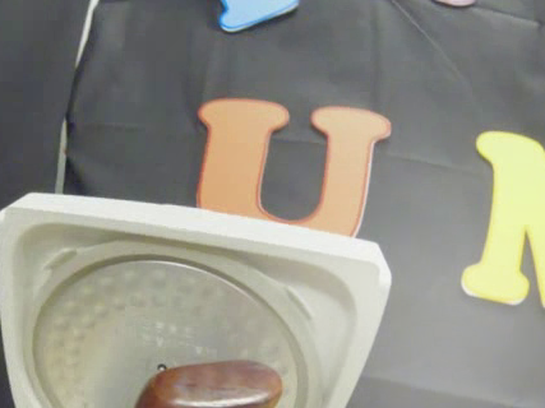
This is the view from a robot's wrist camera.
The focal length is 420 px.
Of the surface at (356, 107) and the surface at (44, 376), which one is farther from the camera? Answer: the surface at (356, 107)
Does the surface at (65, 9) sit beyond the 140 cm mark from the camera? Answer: no
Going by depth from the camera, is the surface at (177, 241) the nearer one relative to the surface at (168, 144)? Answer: yes
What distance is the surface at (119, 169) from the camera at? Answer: 72.0 cm
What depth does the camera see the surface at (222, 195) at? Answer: 67.4 cm
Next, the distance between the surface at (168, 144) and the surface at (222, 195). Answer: 15.5 cm
